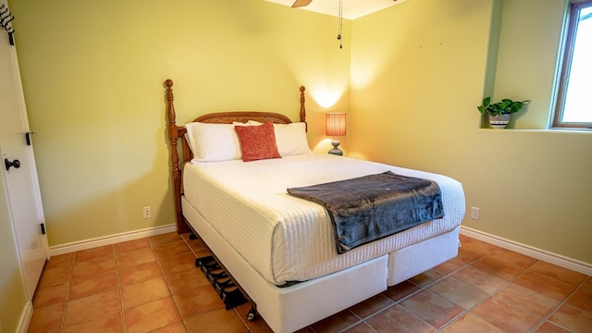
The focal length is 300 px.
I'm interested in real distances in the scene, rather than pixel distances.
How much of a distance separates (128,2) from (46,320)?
258 centimetres

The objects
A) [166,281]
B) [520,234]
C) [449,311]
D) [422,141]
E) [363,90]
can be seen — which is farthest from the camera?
[363,90]

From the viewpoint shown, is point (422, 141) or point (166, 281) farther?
point (422, 141)

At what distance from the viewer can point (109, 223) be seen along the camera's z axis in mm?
2908

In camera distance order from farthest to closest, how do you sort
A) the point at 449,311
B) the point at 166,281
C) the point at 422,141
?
the point at 422,141 > the point at 166,281 > the point at 449,311

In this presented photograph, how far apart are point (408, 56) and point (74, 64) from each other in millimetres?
3326

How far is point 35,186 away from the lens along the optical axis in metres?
2.50

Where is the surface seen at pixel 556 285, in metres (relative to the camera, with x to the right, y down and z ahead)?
(1.89, 0.86, 2.20)

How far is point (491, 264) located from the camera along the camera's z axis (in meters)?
2.52

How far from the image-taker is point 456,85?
3053 millimetres

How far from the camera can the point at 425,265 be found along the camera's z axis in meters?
2.10

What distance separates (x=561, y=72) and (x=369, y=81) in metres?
1.95

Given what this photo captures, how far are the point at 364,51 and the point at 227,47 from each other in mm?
1823

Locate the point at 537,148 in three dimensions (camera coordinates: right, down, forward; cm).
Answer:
(201, -15, 252)

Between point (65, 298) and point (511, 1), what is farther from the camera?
point (511, 1)

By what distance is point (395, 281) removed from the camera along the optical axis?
6.35 feet

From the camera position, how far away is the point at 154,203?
310cm

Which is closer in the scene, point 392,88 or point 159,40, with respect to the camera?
point 159,40

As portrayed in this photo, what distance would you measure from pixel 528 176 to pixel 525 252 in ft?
2.23

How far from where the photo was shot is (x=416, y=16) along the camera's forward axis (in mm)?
3328

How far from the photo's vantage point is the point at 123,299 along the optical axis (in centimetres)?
207

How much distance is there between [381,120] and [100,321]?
3.44 metres

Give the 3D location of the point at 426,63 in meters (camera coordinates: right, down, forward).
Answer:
(1.42, -1.12, 3.29)
